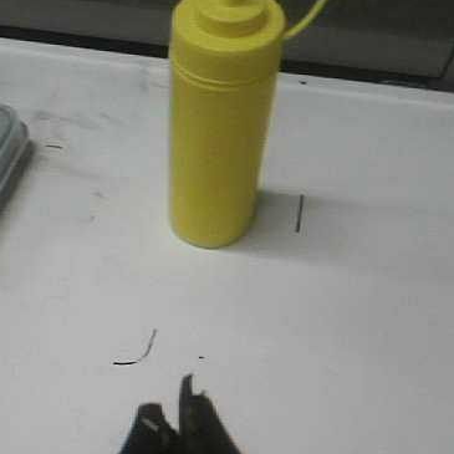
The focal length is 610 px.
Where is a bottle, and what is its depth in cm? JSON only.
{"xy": [225, 47], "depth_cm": 31.6}
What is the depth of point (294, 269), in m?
0.44
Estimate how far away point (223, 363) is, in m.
0.39
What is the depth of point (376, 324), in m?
0.41
